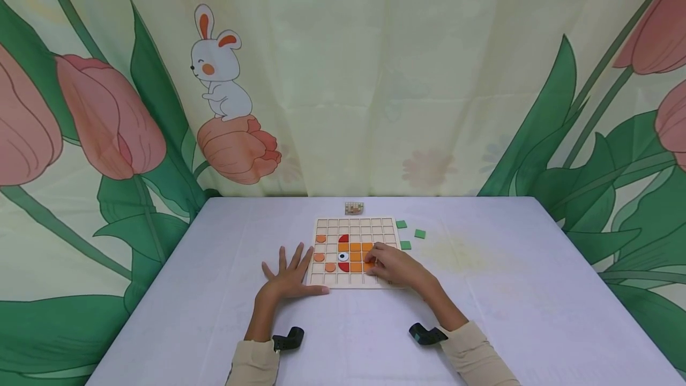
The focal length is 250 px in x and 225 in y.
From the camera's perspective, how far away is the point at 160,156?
624mm

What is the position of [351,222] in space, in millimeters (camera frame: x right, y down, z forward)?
(33, 88, 690)

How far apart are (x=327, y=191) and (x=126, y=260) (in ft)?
1.672

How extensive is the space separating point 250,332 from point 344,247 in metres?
0.282

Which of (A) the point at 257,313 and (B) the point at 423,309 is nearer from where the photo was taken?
(A) the point at 257,313

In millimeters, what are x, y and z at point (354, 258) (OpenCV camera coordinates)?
(36, 175, 602)

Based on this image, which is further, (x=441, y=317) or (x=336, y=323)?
(x=336, y=323)

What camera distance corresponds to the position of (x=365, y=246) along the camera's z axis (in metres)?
0.627

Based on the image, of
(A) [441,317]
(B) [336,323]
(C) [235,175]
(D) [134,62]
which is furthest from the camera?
(C) [235,175]

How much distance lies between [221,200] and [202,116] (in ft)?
1.033

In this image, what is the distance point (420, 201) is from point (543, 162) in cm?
34.0

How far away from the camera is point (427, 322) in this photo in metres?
0.484

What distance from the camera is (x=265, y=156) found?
0.722 m

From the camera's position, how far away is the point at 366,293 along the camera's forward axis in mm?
538

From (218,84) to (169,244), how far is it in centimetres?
45.6

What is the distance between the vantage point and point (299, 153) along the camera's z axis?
2.167ft

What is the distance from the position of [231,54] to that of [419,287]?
2.108 feet

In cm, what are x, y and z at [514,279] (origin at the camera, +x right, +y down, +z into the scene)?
(37.7, 20.5, 54.0)

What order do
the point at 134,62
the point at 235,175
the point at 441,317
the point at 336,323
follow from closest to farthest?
the point at 441,317
the point at 336,323
the point at 134,62
the point at 235,175

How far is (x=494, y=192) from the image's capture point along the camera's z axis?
0.739 meters

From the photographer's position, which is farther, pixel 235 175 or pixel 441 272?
pixel 235 175

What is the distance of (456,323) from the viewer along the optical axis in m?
0.417

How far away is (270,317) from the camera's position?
18.06 inches
